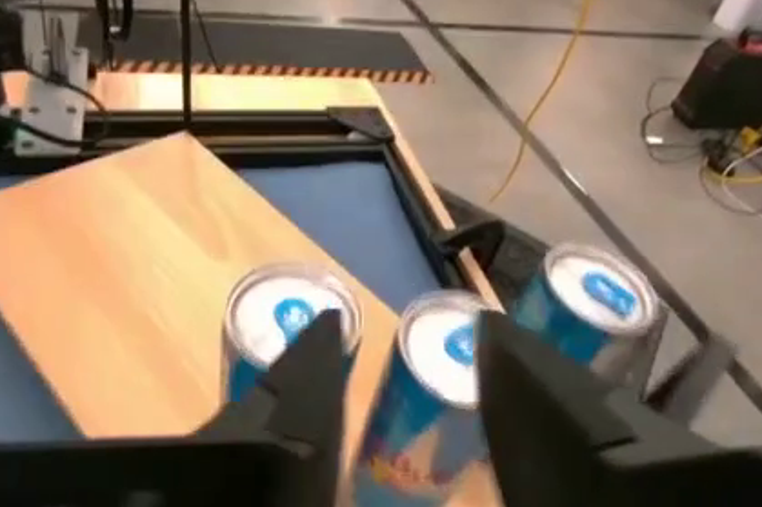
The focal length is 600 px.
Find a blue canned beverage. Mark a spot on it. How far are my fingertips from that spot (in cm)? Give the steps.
Where the fingertips would meet: pixel (420, 335), depth ≈ 10.9 cm
Blue canned beverage: pixel (588, 306), depth ≈ 25.6 cm
Forward = object depth - fingertip depth = 25.6 - 10.9 = 14.7 cm
Right of the fingertips ≈ 8.7 cm
Down from the fingertips ≈ 1.3 cm
Total distance = √(forward² + right² + down²) = √(14.7² + 8.7² + 1.3²) = 17.1 cm
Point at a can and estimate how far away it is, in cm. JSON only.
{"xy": [286, 291], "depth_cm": 23.4}
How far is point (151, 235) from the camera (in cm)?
41.6
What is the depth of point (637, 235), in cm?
209.2
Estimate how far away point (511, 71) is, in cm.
287.5
